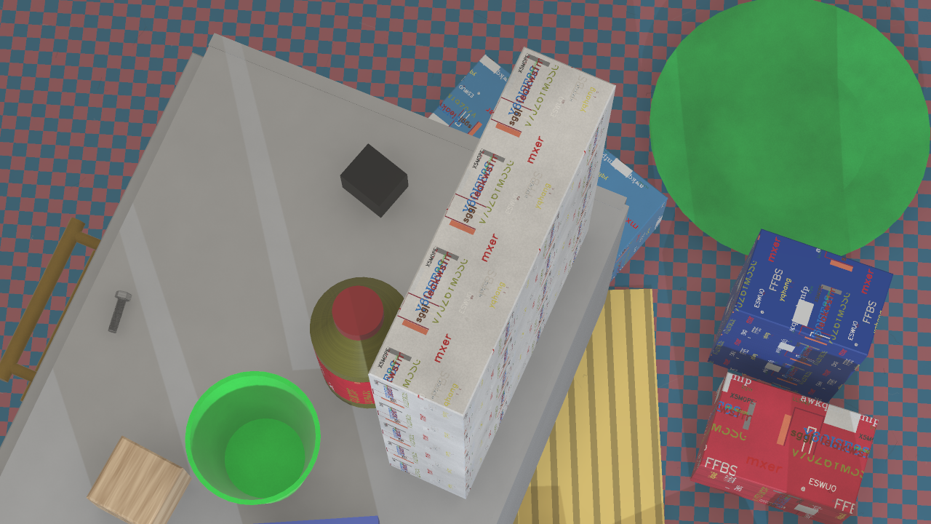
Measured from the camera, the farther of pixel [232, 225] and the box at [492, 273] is pixel [232, 225].
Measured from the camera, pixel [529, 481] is 5.0 ft away.
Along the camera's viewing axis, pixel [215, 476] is 4.1 ft out.
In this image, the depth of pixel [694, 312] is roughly 5.2 ft.
